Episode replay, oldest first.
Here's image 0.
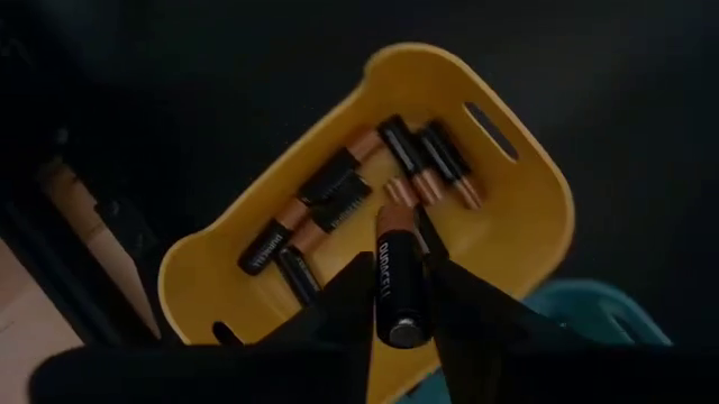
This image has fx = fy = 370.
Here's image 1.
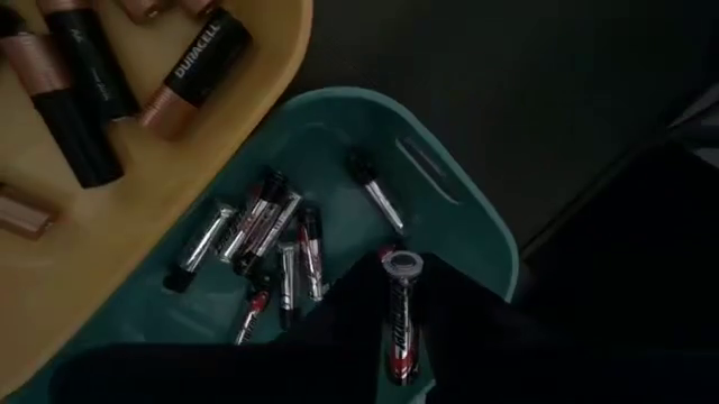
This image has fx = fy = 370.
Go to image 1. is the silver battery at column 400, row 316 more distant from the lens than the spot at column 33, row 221 no
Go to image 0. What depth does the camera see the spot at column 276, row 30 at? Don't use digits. twenty centimetres
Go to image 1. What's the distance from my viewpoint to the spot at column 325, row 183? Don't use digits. eighteen centimetres
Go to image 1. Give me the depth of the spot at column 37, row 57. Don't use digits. twelve centimetres
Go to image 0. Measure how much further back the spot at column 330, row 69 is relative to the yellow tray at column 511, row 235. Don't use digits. three centimetres
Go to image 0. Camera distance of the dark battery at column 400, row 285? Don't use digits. nine centimetres
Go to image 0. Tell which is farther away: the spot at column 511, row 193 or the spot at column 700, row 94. the spot at column 700, row 94
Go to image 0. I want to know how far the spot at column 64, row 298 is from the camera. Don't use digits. twenty centimetres
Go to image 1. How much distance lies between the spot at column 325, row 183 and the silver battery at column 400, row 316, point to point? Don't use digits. ten centimetres
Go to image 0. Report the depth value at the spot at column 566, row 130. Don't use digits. twenty centimetres
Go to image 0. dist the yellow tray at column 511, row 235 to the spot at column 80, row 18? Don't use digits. twenty-six centimetres
